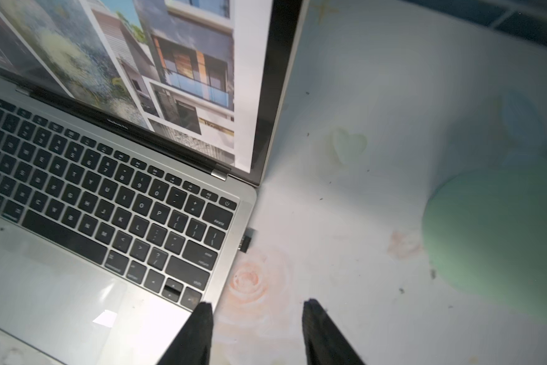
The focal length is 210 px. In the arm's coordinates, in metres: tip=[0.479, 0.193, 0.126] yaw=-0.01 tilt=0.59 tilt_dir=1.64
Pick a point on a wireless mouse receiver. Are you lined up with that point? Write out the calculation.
Wireless mouse receiver: at (248, 240)
Where the gripper would land: (259, 260)
Gap right in the image ≈ -0.009 m
Gap up in the image ≈ 0.018 m
Image right, in the arm's axes = (cos(yaw), sin(yaw)) = (cos(-0.01), sin(-0.01)) = (1.000, -0.010)
Image up, in the arm's axes = (-sin(yaw), cos(yaw)) = (0.010, 1.000)
Move = gap right × image right + gap up × image up = -0.009 × (1.000, -0.010) + 0.018 × (0.010, 1.000) = (-0.009, 0.018) m
Target = tip + move = (0.479, 0.193) + (-0.009, 0.018) = (0.470, 0.211) m
Length of the move = √((-0.009)² + 0.018²) = 0.02012 m
Lined up (within 0.02 m)? 0.02012 ≥ 0.02, so no
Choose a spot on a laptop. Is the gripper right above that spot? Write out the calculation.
Laptop: at (48, 280)
Where the gripper would land: (259, 260)
Gap right in the image ≈ -0.207 m
Gap up in the image ≈ -0.020 m
Image right, in the arm's axes = (cos(yaw), sin(yaw)) = (cos(-0.01), sin(-0.01)) = (1.000, -0.010)
Image up, in the arm's axes = (-sin(yaw), cos(yaw)) = (0.010, 1.000)
Move = gap right × image right + gap up × image up = -0.207 × (1.000, -0.010) + (-0.020) × (0.010, 1.000) = (-0.207, -0.018) m
Target = tip + move = (0.479, 0.193) + (-0.207, -0.018) = (0.272, 0.175) m
Length of the move = √((-0.207)² + (-0.018)²) = 0.208 m
Lined up (within 0.02 m)? 0.208 ≥ 0.02, so no
